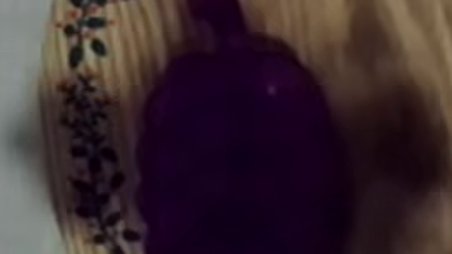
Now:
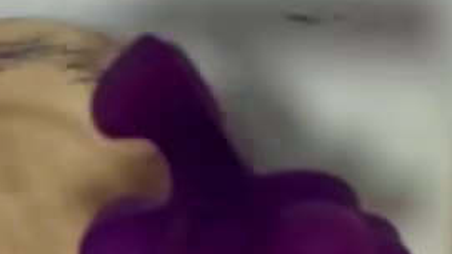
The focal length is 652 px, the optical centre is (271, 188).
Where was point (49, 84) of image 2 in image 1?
out of view
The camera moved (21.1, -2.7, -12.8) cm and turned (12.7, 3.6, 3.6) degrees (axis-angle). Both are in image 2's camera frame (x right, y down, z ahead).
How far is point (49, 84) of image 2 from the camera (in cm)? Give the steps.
Same point in image 1: out of view, so can't triangulate
Depth by eye ~ 34.4 cm
